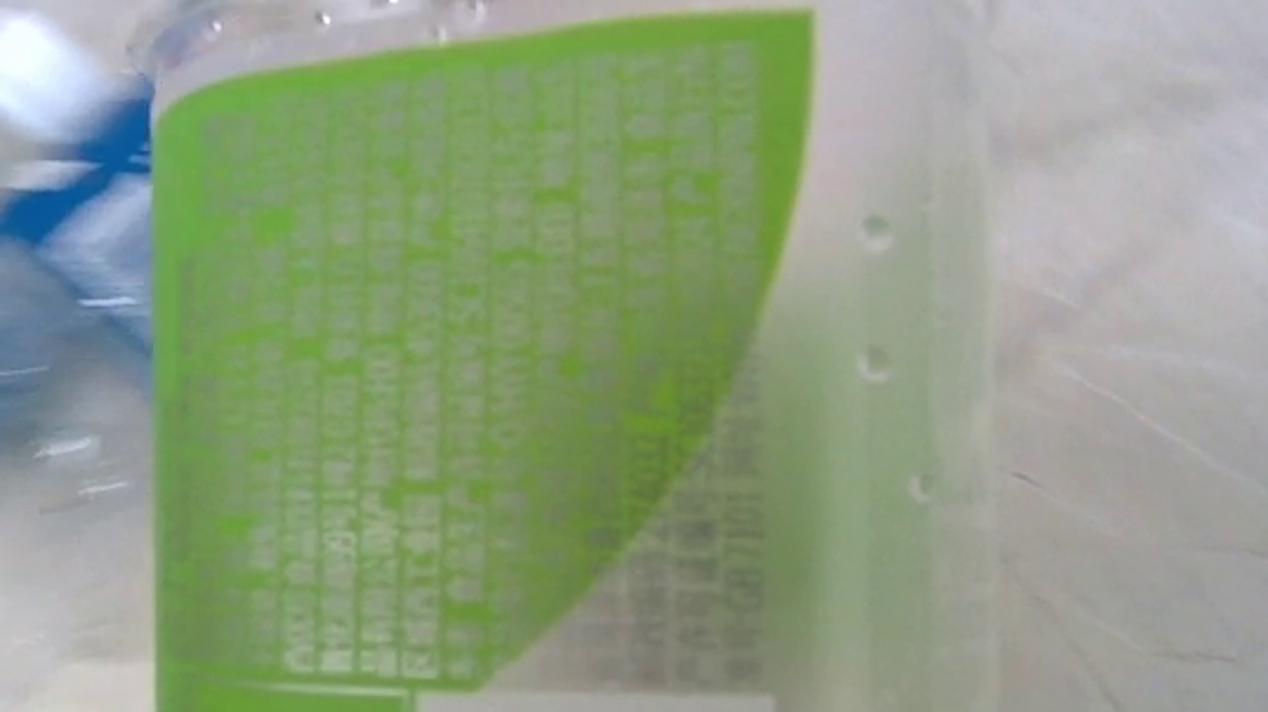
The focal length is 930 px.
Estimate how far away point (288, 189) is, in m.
0.053
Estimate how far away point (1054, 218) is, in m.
0.164
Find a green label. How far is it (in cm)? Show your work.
Pixel: (467, 277)
Edges: (483, 43), (488, 677)
Span in pixels = sqrt((488 - 483)^2 + (677 - 43)^2) = 634 px
Real span: about 3.4 cm
Distance = focal length * real span / span in pixels = 930 * 3.4 / 634 = 5.0 cm
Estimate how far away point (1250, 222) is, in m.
0.155
